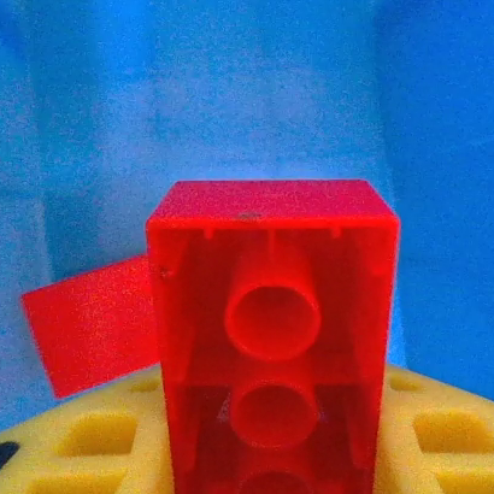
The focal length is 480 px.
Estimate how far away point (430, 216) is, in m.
0.152
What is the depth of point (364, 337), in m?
0.063
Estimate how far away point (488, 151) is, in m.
0.119
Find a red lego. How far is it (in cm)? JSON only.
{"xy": [271, 272], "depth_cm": 5.8}
